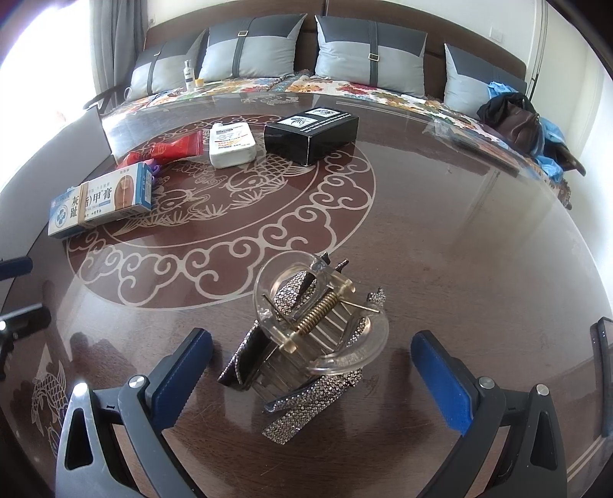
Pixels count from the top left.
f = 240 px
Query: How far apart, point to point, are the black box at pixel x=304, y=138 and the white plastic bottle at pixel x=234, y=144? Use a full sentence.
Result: The estimated distance from the white plastic bottle at pixel x=234, y=144 to the black box at pixel x=304, y=138 is 3.0 inches.
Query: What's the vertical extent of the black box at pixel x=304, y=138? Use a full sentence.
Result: As it sits, the black box at pixel x=304, y=138 is 1.4 inches tall.
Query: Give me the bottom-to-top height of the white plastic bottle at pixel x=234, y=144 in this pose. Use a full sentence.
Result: The white plastic bottle at pixel x=234, y=144 rises 0.7 inches from the table.
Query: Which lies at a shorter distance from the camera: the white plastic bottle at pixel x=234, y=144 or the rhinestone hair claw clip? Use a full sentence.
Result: Of the two, the white plastic bottle at pixel x=234, y=144 and the rhinestone hair claw clip, the one nearest the camera is the rhinestone hair claw clip.
